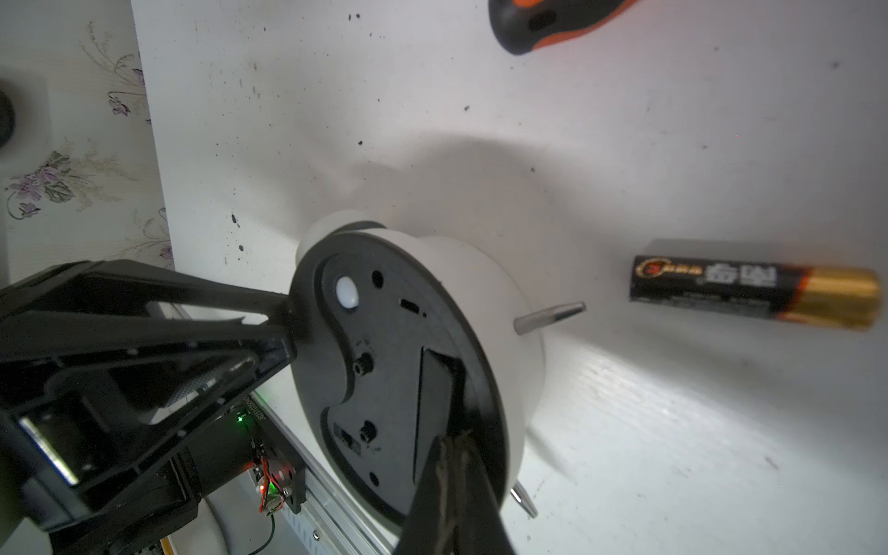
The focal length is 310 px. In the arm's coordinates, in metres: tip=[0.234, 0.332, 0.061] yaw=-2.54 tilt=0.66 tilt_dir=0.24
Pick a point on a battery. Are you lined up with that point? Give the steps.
Battery: pixel (686, 282)
Where the gripper would land, going straight down: (456, 443)
Gap right in the picture ≈ 0.052 m
Gap up in the picture ≈ 0.049 m
Picture right, in the arm's axes = (cos(yaw), sin(yaw)) = (cos(-2.54), sin(-2.54)) = (-0.824, -0.566)
Picture up, in the arm's axes = (-sin(yaw), cos(yaw)) = (0.566, -0.824)
Move = gap right * picture right + gap up * picture up = 0.052 * (-0.824, -0.566) + 0.049 * (0.566, -0.824) = (-0.015, -0.070) m
Target = tip + move = (0.234, 0.332) + (-0.015, -0.070) = (0.219, 0.262) m
Length of the move = sqrt((-0.015)^2 + (-0.070)^2) = 0.072 m
Lined up (within 0.02 m)? 0.072 >= 0.02, so no
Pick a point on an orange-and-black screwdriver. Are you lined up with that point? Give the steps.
Orange-and-black screwdriver: pixel (532, 24)
Where the gripper would land, going straight down: (456, 443)
Gap right in the picture ≈ 0.005 m
Gap up in the picture ≈ 0.117 m
Picture right, in the arm's axes = (cos(yaw), sin(yaw)) = (cos(-2.54), sin(-2.54)) = (-0.824, -0.566)
Picture up, in the arm's axes = (-sin(yaw), cos(yaw)) = (0.566, -0.824)
Move = gap right * picture right + gap up * picture up = 0.005 * (-0.824, -0.566) + 0.117 * (0.566, -0.824) = (0.062, -0.099) m
Target = tip + move = (0.234, 0.332) + (0.062, -0.099) = (0.296, 0.233) m
Length of the move = sqrt(0.062^2 + (-0.099)^2) = 0.117 m
Lined up (within 0.02 m)? 0.117 >= 0.02, so no
